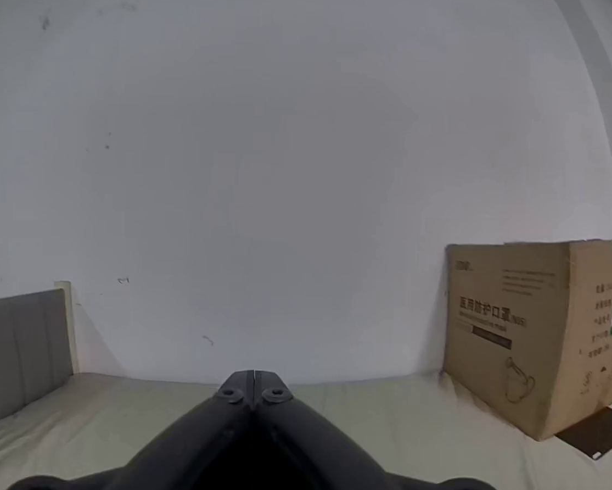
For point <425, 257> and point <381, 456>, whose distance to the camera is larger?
point <425, 257>

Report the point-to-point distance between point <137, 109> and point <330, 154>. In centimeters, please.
80.5

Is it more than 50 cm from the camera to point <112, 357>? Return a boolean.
True

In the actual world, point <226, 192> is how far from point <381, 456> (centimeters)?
96.0

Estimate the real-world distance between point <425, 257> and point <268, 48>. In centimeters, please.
104.3

